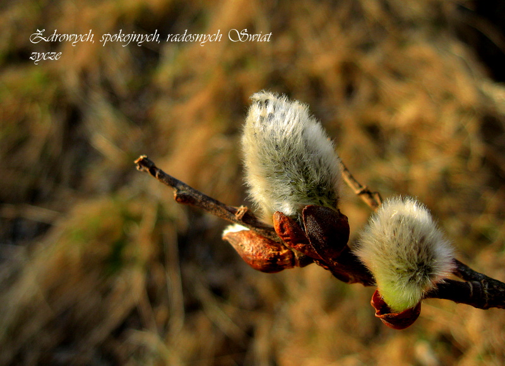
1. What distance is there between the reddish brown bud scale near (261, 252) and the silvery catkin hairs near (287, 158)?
roughly 1.4 cm
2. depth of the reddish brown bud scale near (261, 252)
roughly 6.4 cm
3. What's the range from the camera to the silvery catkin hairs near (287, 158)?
roughly 6.3 cm
